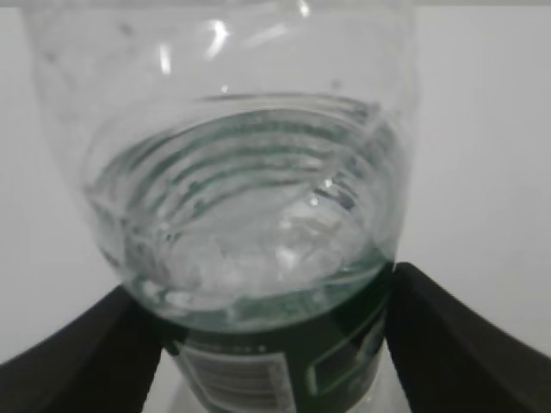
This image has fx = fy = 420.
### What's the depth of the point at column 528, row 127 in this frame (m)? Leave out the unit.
0.23

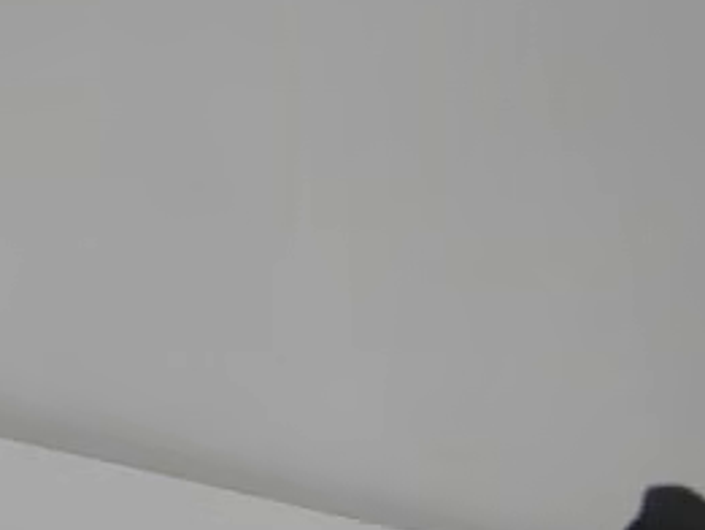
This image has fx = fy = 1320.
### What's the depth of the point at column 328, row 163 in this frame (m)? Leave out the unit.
0.55

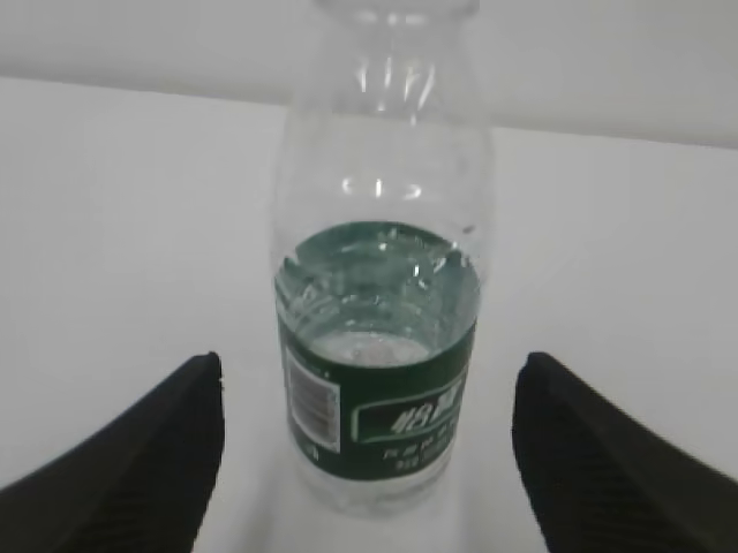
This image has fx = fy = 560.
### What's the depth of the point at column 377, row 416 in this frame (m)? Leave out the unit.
0.16

